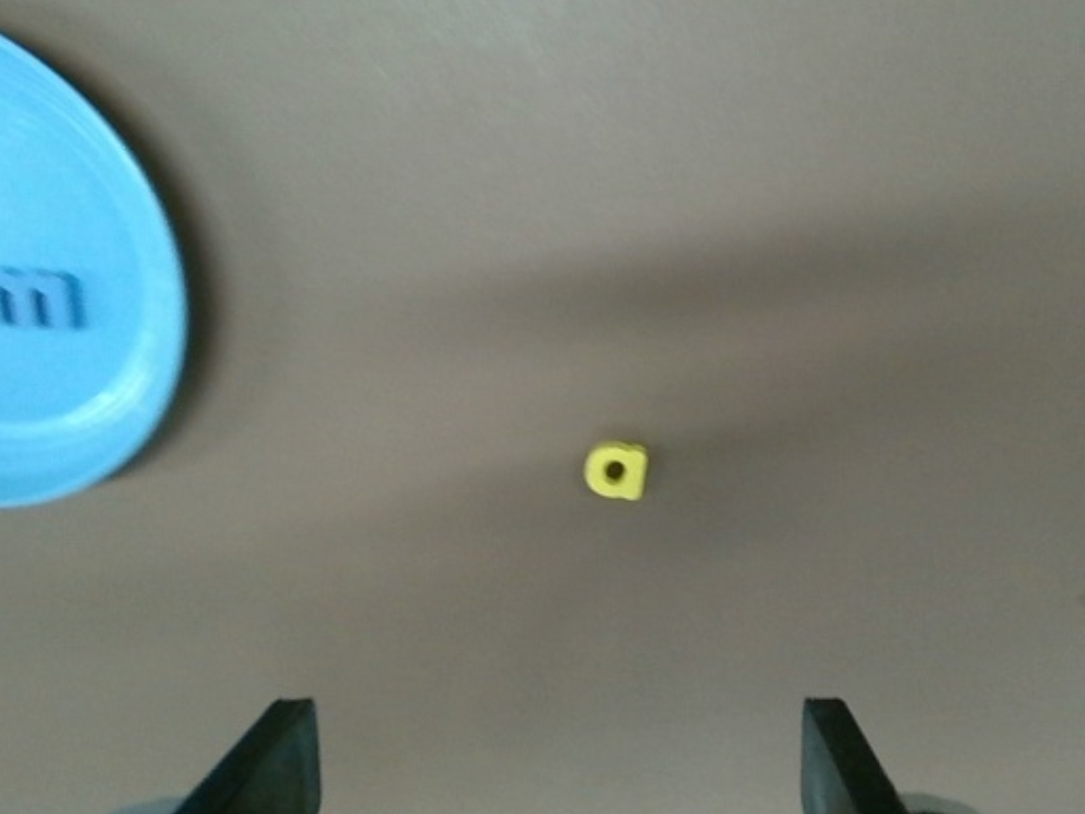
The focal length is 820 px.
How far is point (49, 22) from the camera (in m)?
0.307
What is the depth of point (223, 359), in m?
0.349
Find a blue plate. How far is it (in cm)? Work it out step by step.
Pixel: (60, 316)
Edges: (58, 77), (58, 497)
Apparent size = 497 - 77 = 420 px
Actual size ≈ 16.8 cm
Depth = focal length · actual size / apparent size = 820 · 16.8 / 420 = 32.8 cm
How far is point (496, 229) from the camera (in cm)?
33.3
